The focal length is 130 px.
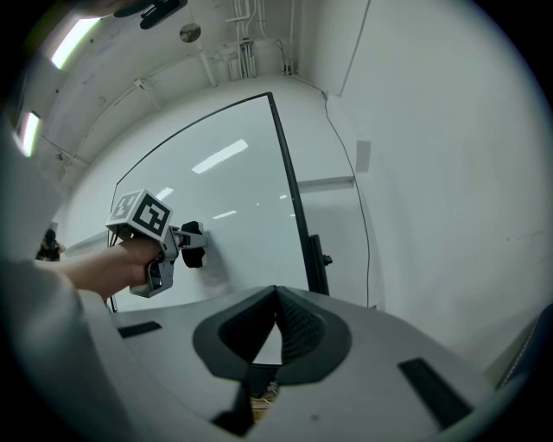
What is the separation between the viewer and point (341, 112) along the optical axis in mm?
746

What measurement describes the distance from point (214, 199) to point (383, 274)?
3.023 feet

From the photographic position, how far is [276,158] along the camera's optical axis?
327 mm

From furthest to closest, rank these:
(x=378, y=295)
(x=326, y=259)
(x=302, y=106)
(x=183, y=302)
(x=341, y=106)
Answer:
(x=302, y=106), (x=341, y=106), (x=378, y=295), (x=183, y=302), (x=326, y=259)

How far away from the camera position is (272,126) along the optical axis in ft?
1.156

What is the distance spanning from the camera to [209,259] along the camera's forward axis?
30.7 cm

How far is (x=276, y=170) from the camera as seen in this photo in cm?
32.0

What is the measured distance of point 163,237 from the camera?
0.542 feet

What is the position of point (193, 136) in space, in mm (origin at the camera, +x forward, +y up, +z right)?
(412, 339, -338)

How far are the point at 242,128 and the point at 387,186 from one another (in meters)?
0.748

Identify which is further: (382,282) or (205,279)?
(382,282)

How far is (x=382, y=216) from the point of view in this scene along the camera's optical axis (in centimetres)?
63.4

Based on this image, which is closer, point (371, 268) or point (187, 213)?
point (187, 213)

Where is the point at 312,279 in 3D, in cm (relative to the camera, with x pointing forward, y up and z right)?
(25.9, -12.2, 7.3)

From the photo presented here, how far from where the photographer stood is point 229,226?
0.314m

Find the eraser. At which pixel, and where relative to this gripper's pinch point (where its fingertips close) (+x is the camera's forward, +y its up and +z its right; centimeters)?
(192, 258), offset (16.3, -3.4, -19.5)

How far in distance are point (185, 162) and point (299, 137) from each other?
28.27 inches

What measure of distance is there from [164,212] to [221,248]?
0.161 m
